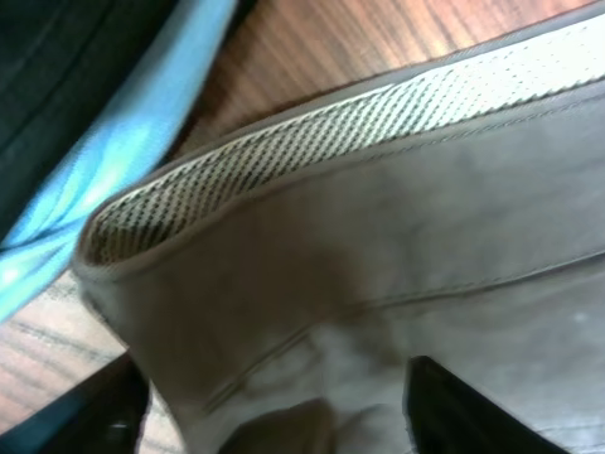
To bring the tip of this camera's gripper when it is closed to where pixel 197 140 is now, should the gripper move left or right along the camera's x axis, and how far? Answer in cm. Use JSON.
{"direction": "left", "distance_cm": 2.1}

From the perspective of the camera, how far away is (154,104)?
8.4 centimetres

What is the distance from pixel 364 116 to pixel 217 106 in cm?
3.6

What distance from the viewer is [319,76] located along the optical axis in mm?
99

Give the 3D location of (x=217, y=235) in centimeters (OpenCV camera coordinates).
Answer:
(-2.2, 0.2, 10.3)

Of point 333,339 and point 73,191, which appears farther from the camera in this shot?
point 333,339

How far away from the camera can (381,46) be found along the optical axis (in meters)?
0.098

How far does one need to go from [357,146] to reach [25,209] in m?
0.077

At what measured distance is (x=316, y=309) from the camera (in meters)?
0.115

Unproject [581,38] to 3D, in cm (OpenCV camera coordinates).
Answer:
(6.4, -4.4, 9.7)

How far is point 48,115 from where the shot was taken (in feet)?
0.245

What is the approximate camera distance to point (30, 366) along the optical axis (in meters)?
0.116

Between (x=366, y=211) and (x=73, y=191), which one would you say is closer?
(x=73, y=191)

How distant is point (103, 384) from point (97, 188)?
0.139 ft

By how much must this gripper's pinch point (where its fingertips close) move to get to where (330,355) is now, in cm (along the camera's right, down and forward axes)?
(1.4, 0.2, 2.2)

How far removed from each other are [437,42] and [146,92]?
0.068 metres

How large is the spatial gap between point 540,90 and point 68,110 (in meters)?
0.105

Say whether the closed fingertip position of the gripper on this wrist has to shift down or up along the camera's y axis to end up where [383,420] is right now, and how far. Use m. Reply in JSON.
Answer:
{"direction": "down", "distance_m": 0.023}

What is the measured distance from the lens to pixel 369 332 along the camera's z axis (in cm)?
11.6

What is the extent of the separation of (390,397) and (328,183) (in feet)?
0.215

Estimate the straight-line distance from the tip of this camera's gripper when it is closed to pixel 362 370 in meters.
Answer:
0.034

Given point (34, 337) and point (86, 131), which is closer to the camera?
point (86, 131)

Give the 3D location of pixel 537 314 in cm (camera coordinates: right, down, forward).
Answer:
(6.4, 2.4, 11.4)

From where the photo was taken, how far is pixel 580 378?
0.390 ft

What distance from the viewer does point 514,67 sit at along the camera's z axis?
98 millimetres
